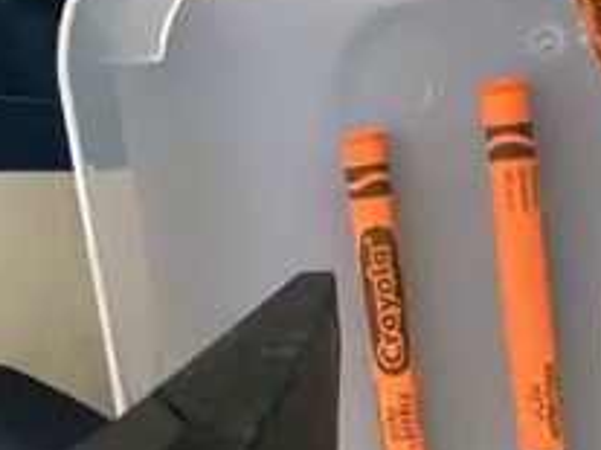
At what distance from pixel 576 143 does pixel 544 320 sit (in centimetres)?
3.2

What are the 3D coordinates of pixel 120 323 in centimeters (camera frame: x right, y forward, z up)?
(-2.5, 14.1, -1.4)

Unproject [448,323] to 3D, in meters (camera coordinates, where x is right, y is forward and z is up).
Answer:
(0.029, 0.181, -0.019)

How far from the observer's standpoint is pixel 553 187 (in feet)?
0.550

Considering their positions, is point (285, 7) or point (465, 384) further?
point (465, 384)

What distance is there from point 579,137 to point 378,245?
4.3cm

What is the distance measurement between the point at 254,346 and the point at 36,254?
1.371 m

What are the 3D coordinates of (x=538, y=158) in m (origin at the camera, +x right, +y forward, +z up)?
(0.044, 0.168, 0.012)

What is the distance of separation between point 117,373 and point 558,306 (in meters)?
0.079

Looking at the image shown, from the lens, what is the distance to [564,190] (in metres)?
0.167

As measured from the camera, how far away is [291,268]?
19.0cm

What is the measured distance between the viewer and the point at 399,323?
18.2 cm

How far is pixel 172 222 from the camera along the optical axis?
152 mm

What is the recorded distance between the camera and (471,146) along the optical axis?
0.174m

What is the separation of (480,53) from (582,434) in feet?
0.238

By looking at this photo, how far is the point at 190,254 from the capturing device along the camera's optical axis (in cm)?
15.6

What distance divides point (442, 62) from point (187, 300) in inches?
2.55

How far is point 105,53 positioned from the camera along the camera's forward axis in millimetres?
139

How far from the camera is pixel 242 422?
68 mm
